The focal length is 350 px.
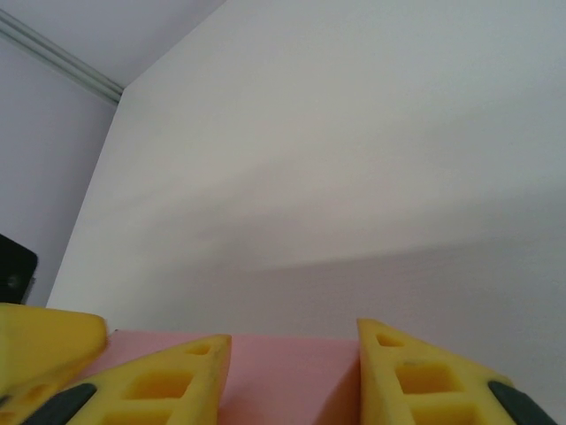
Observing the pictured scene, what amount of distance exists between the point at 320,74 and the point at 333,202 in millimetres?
133

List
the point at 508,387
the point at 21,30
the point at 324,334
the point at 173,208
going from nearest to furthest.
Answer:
the point at 508,387, the point at 324,334, the point at 173,208, the point at 21,30

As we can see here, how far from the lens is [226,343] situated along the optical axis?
0.080 m

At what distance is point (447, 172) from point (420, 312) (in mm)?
81

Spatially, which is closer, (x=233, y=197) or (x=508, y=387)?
(x=508, y=387)

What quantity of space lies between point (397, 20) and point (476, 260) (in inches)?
7.96

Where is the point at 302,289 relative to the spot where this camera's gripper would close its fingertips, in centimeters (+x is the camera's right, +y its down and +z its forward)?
(1.1, 1.7, 14.3)

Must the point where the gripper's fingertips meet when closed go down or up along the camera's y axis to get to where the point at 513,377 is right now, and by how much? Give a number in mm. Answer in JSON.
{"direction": "down", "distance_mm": 35}

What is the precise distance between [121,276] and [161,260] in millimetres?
85

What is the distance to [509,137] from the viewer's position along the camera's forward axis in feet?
0.602

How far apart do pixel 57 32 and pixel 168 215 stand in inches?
20.81

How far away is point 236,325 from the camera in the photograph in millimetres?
264

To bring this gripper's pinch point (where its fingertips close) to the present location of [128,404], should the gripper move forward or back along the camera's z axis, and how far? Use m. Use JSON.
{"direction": "back", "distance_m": 0.036}

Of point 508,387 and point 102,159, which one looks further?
point 102,159

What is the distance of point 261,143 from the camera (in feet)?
1.083

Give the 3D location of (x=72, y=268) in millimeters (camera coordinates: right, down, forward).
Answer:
(-334, 89, 540)

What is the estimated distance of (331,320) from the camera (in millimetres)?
213

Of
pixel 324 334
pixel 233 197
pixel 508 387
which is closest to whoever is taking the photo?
pixel 508 387

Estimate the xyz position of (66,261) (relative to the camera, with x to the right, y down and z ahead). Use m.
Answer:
(-0.364, 0.083, 0.571)

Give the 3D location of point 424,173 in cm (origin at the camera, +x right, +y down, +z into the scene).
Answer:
(8.4, -2.4, 20.9)

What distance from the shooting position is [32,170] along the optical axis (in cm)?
63.2

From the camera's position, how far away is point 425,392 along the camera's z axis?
2.40 inches

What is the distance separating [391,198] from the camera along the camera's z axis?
0.217 meters

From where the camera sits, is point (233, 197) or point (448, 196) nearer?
point (448, 196)

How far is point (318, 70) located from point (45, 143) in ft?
1.968

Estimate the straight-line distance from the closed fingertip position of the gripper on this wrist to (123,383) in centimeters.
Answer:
4.3

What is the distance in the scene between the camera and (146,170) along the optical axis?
49.0cm
